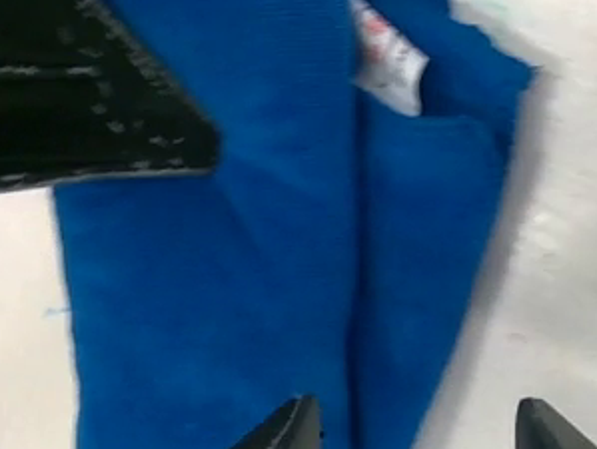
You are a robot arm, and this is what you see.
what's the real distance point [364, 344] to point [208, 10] 9.2 cm
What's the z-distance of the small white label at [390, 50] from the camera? 19.6 cm
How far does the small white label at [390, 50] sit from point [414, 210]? 3.9 cm
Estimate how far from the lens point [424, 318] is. 20.9 cm
